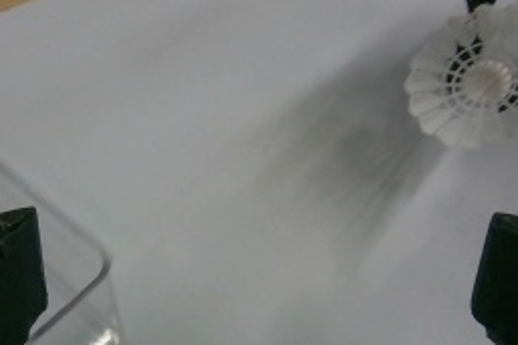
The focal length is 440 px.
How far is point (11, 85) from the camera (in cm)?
34.2
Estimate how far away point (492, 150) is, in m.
0.331
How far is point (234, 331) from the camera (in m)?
0.225
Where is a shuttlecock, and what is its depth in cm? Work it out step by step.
Pixel: (488, 69)
Opposite edges: (480, 7), (490, 139)
Apparent size = √((490 - 480)² + (139 - 7)²) = 132 px
Physical size ≈ 6.3 cm
Distance = focal length · physical size / apparent size = 440 · 6.3 / 132 = 21.0 cm
